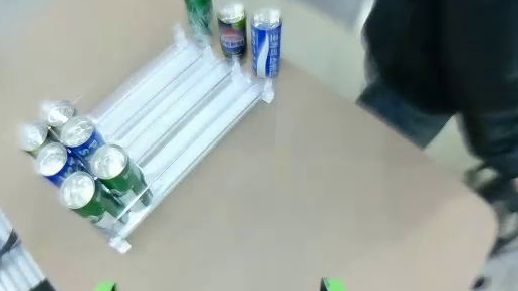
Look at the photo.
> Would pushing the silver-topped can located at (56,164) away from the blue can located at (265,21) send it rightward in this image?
no
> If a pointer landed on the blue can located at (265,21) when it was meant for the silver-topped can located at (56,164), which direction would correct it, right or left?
left
